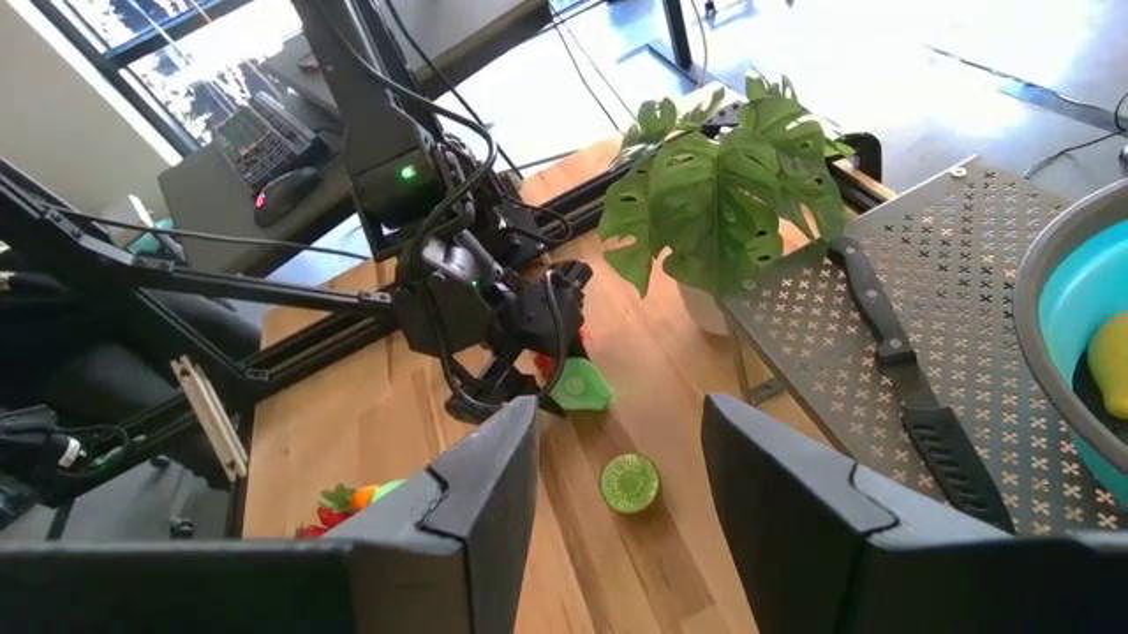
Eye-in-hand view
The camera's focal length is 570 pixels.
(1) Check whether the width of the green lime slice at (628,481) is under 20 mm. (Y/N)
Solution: N
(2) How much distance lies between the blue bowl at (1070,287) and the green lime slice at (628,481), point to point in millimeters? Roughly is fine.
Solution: Approximately 300 mm
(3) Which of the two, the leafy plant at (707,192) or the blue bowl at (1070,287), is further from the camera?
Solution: The leafy plant
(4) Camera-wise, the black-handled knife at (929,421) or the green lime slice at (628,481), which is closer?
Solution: The black-handled knife
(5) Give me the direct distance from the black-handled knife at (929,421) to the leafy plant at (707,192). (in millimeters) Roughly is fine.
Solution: Approximately 188 mm
